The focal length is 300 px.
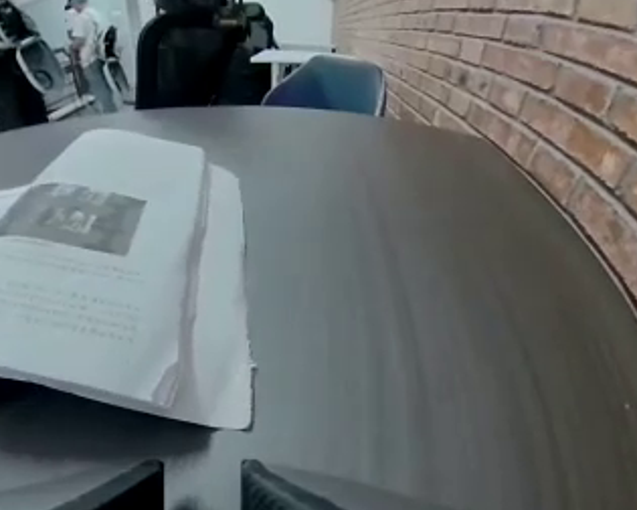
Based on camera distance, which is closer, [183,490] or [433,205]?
[183,490]

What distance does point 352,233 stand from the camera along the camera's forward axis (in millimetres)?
273

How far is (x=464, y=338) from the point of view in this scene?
20.4 cm

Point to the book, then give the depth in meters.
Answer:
[63, 286], 0.125 meters

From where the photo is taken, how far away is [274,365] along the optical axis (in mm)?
159

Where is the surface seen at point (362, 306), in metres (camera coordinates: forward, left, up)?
(0.208, -0.030, -0.033)

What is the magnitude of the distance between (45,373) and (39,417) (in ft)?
0.128

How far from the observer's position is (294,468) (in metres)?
0.119

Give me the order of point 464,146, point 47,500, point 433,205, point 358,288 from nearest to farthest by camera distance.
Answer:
point 47,500
point 358,288
point 433,205
point 464,146

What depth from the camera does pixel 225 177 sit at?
0.320m

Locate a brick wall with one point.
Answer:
[601, 96]

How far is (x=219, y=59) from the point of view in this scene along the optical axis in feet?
3.038

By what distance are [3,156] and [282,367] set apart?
2.039ft

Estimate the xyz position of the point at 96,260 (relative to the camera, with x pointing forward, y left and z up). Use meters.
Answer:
(0.149, 0.128, 0.002)

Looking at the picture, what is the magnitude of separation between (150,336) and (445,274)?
22.2 cm

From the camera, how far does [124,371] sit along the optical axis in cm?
11.2

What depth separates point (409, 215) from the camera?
31.7cm

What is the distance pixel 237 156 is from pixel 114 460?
1.149 feet

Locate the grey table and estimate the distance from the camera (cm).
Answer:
(458, 316), 22.0 cm

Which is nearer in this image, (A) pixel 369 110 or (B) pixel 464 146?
(B) pixel 464 146
